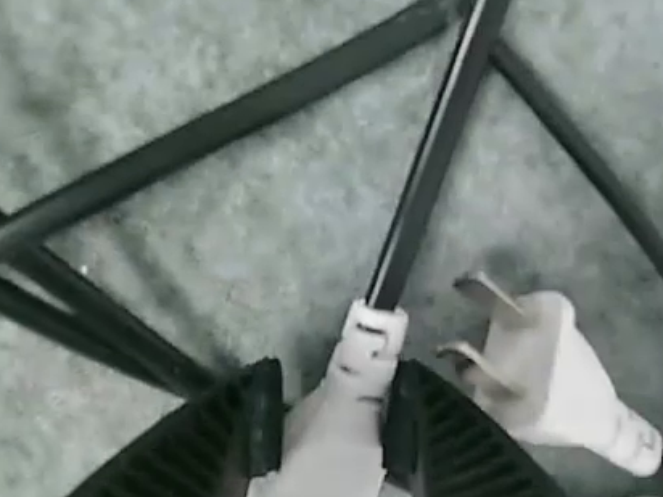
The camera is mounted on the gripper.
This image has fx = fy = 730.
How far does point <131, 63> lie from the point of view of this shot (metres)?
I'd estimate 0.110 metres.
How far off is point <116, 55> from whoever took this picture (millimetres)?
About 110 millimetres.
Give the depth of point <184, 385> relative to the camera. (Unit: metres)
About 0.129 metres from the camera.
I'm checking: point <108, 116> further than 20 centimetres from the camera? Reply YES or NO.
NO
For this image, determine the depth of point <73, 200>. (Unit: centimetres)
Roughly 11.0 centimetres from the viewpoint.
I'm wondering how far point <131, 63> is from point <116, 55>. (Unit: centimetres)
Just about 0.2 centimetres.
